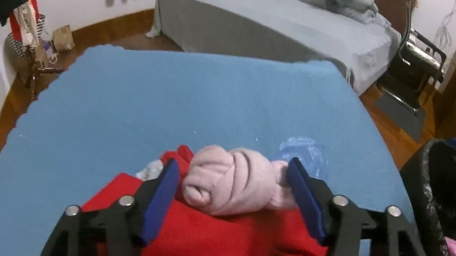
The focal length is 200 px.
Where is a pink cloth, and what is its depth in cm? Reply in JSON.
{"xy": [235, 181], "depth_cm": 9.5}
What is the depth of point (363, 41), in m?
0.844
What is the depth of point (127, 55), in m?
0.356
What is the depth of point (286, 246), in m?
0.098
